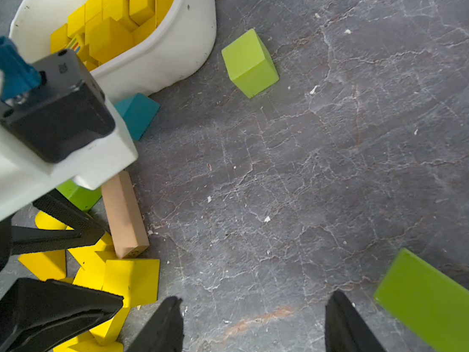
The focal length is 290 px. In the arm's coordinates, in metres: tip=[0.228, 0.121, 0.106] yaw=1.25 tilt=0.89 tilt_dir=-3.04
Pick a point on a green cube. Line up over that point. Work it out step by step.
Green cube: pixel (249, 63)
Spot straight below the gripper: (322, 291)
Offset right in the picture: about -0.034 m
Offset up in the picture: about 0.144 m
Picture right, in the arm's axes = (cos(yaw), sin(yaw)) = (cos(1.25), sin(1.25)) = (0.315, 0.949)
Picture up, in the arm's axes = (-sin(yaw), cos(yaw)) = (-0.949, 0.315)
Move = offset right * picture right + offset up * picture up = -0.034 * (0.315, 0.949) + 0.144 * (-0.949, 0.315) = (-0.147, 0.013) m
Target = tip + move = (0.228, 0.121) + (-0.147, 0.013) = (0.081, 0.134) m
Length of the move = sqrt((-0.147)^2 + 0.013^2) = 0.148 m
Lined up before moving (within 0.02 m)? 0.148 >= 0.02, so no
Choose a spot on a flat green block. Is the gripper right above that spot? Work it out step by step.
Flat green block: pixel (461, 326)
Spot straight below the gripper: (322, 291)
Offset right in the picture: about 0.067 m
Offset up in the picture: about -0.007 m
Picture right, in the arm's axes = (cos(yaw), sin(yaw)) = (cos(1.25), sin(1.25)) = (0.315, 0.949)
Picture up, in the arm's axes = (-sin(yaw), cos(yaw)) = (-0.949, 0.315)
Move = offset right * picture right + offset up * picture up = 0.067 * (0.315, 0.949) + (-0.007) * (-0.949, 0.315) = (0.028, 0.061) m
Target = tip + move = (0.228, 0.121) + (0.028, 0.061) = (0.256, 0.182) m
Length of the move = sqrt(0.028^2 + 0.061^2) = 0.067 m
Lined up (within 0.02 m)? 0.067 >= 0.02, so no
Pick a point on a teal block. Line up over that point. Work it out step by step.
Teal block: pixel (137, 114)
Spot straight below the gripper: (322, 291)
Offset right in the picture: about -0.157 m
Offset up in the picture: about 0.135 m
Picture right, in the arm's axes = (cos(yaw), sin(yaw)) = (cos(1.25), sin(1.25)) = (0.315, 0.949)
Picture up, in the arm's axes = (-sin(yaw), cos(yaw)) = (-0.949, 0.315)
Move = offset right * picture right + offset up * picture up = -0.157 * (0.315, 0.949) + 0.135 * (-0.949, 0.315) = (-0.178, -0.106) m
Target = tip + move = (0.228, 0.121) + (-0.178, -0.106) = (0.050, 0.015) m
Length of the move = sqrt((-0.178)^2 + (-0.106)^2) = 0.207 m
Lined up before moving (within 0.02 m)? 0.207 >= 0.02, so no
